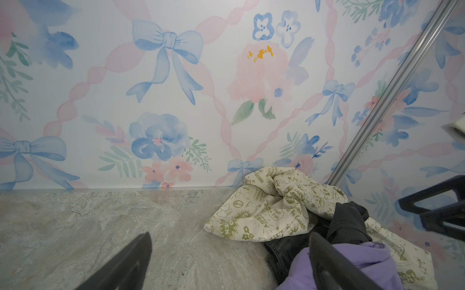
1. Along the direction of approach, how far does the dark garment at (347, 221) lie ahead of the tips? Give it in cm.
To be level with the dark garment at (347, 221), the gripper must still advance 20.7 cm.
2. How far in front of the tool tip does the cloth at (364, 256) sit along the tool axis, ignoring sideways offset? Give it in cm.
The axial distance from the jaws to the cloth at (364, 256) is 12.9 cm.
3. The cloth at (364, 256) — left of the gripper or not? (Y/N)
N
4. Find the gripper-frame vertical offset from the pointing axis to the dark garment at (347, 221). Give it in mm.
The up/down move of the end effector in its own frame that lines it up with the dark garment at (347, 221) is 227 mm down.
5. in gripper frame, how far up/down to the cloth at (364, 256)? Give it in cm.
The up/down move of the end effector in its own frame that lines it up with the cloth at (364, 256) is 22.8 cm down.
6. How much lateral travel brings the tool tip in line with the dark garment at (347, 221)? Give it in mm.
The lateral offset of the dark garment at (347, 221) from the gripper fingertips is 285 mm right.
